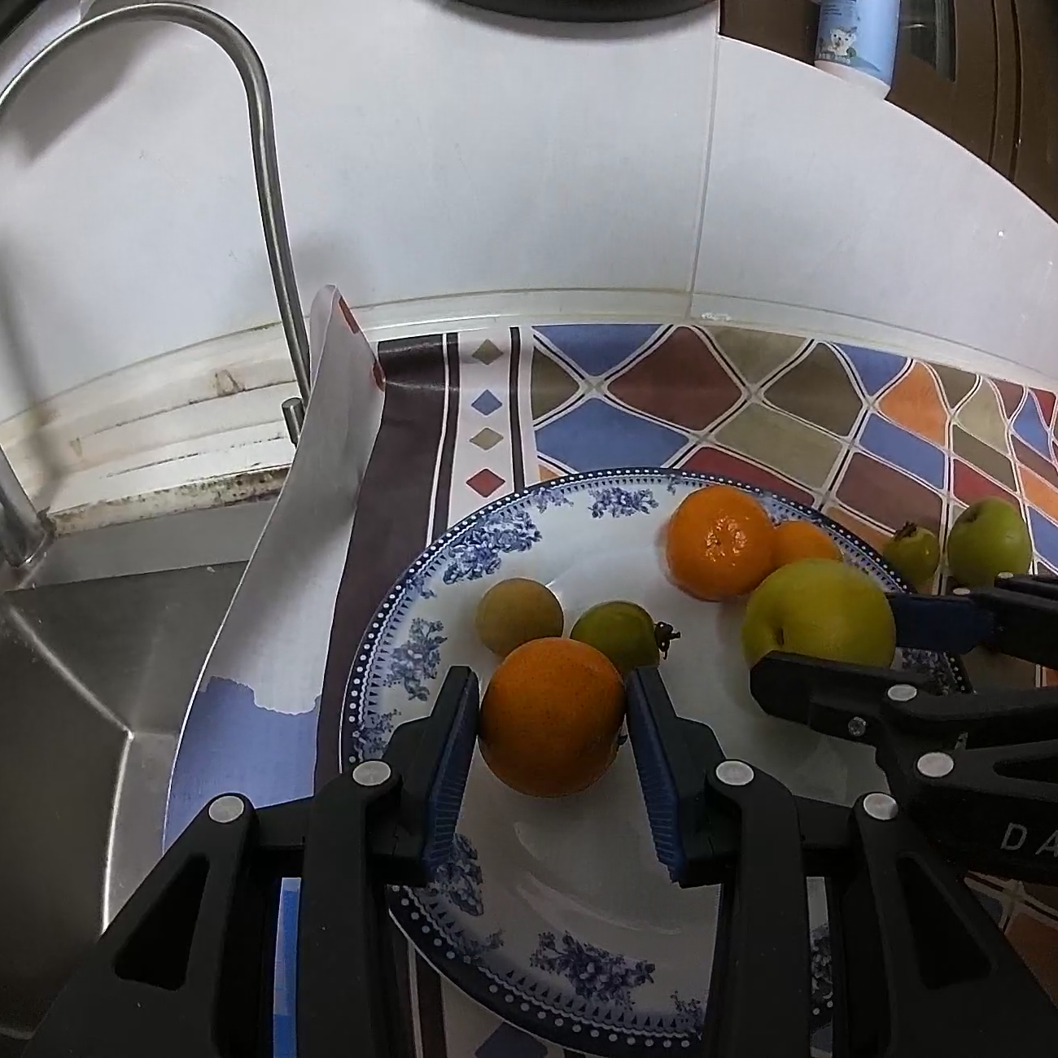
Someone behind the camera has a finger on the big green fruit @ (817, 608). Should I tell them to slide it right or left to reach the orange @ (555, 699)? left
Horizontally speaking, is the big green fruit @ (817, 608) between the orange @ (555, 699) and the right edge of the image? yes
